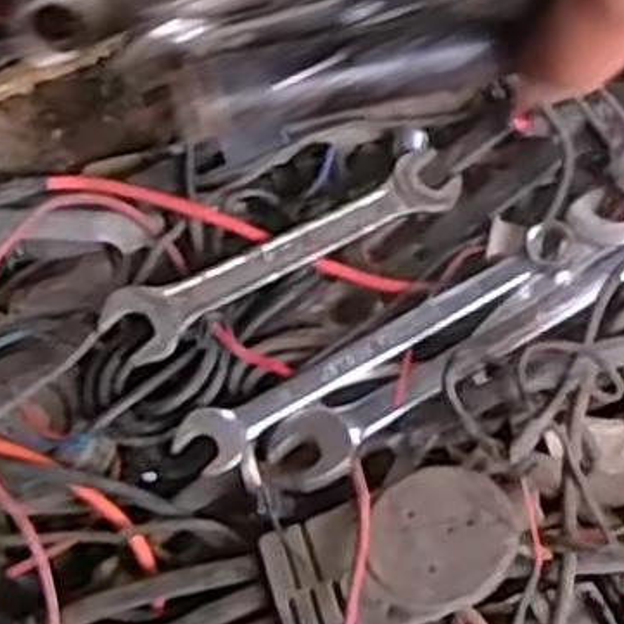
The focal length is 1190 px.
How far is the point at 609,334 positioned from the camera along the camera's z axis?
41.2cm

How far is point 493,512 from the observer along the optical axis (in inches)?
15.25

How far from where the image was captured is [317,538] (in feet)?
1.302

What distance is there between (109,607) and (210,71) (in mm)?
189

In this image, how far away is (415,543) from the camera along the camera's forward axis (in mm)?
389

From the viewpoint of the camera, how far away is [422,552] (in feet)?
1.274

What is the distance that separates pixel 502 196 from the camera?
18.10 inches

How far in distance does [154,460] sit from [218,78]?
165mm

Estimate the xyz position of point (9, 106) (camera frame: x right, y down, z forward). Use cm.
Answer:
(-10.8, -7.4, 42.5)

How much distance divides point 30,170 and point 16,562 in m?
0.150

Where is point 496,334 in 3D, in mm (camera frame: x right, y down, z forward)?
(67, 8, 430)

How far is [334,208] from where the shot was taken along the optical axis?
454mm

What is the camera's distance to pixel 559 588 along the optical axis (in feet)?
1.306

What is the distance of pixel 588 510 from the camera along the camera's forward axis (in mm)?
418

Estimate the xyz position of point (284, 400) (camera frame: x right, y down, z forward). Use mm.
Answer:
(-10, 31, 420)

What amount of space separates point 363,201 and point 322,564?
14.0 centimetres

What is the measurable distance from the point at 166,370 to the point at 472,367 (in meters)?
0.110
